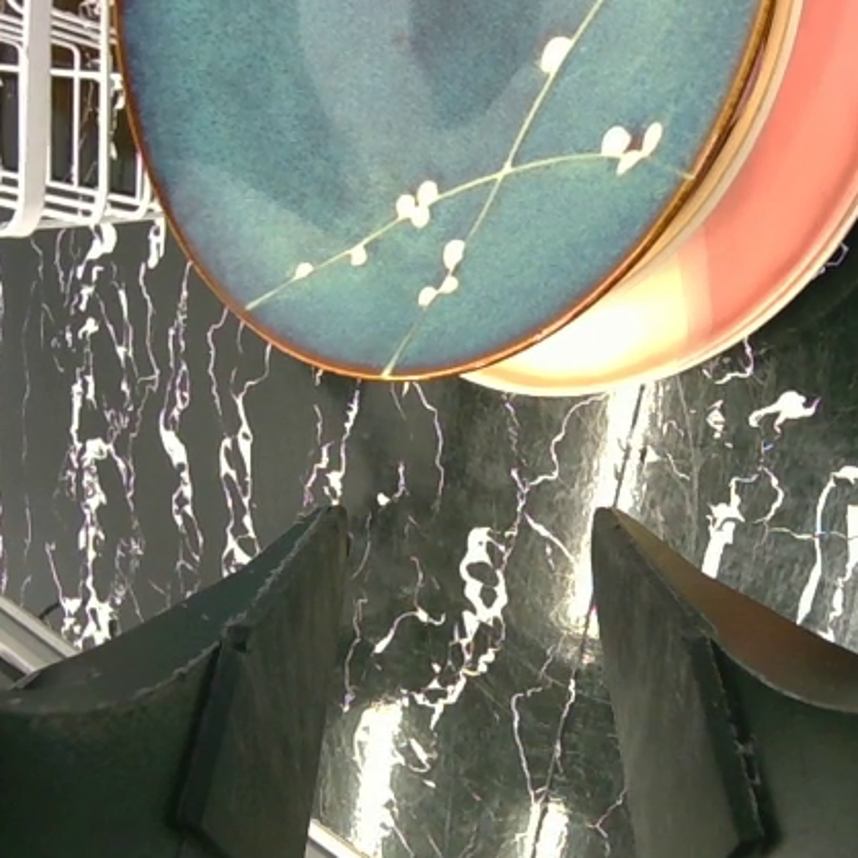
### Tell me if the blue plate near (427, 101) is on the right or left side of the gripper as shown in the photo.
left

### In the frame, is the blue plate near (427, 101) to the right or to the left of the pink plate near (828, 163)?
left

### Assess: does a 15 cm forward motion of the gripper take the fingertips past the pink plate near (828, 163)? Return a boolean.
true

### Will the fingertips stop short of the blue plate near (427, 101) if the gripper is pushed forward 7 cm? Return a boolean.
true

